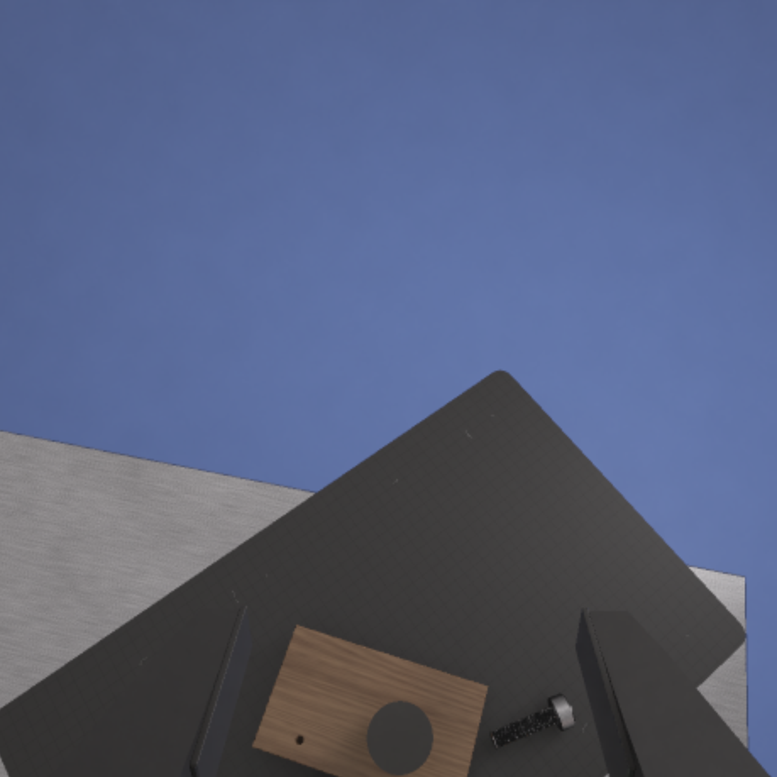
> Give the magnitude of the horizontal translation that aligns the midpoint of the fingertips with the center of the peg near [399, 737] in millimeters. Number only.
17
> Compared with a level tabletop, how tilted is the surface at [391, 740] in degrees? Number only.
0
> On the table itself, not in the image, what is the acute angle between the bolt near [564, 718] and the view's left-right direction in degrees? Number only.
19
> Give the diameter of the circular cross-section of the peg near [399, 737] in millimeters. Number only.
40
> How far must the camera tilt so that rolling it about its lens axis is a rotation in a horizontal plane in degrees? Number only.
28
